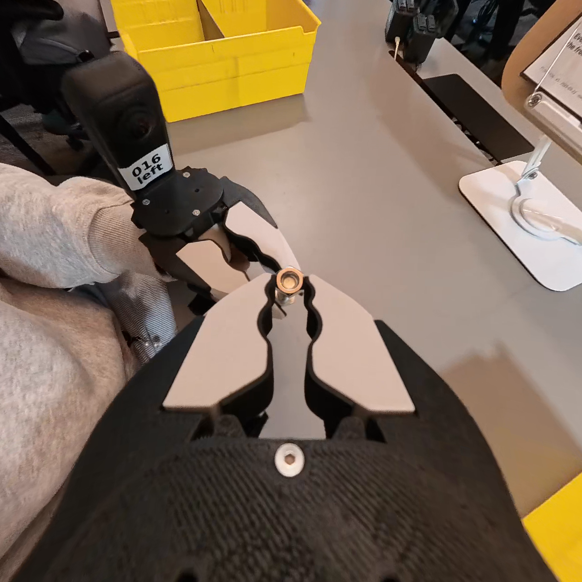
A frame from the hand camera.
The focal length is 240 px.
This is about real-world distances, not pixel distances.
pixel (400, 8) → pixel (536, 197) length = 510 mm
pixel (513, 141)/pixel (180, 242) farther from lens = pixel (513, 141)
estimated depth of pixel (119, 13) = 415 mm
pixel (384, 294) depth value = 325 mm
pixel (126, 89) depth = 126 mm
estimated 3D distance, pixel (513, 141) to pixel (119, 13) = 742 mm
